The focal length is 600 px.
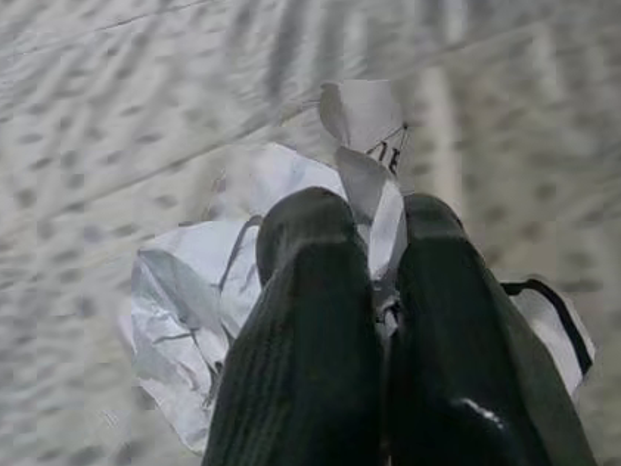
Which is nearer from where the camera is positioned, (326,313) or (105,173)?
(326,313)

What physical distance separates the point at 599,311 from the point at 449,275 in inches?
6.05

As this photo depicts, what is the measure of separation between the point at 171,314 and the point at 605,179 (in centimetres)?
17.8

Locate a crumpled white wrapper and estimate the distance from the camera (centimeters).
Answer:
(195, 300), 15.7 centimeters

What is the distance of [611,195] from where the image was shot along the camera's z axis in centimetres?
23.5

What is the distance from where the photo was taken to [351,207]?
0.281 ft

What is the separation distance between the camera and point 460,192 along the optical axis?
231mm

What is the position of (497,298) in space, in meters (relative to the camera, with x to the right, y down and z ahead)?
(0.021, 0.007, 0.067)

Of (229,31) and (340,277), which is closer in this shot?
(340,277)

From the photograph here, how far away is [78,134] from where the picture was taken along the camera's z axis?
0.241 m

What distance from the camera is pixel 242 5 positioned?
31.0 centimetres

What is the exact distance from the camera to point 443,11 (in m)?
0.317

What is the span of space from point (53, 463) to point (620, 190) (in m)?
0.218

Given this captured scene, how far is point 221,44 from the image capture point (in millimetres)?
285

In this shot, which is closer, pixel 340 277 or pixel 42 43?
pixel 340 277

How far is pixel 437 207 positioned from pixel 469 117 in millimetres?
190

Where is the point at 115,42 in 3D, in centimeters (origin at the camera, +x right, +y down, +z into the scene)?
(-9.3, -9.1, 28.3)

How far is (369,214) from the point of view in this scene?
0.083 m
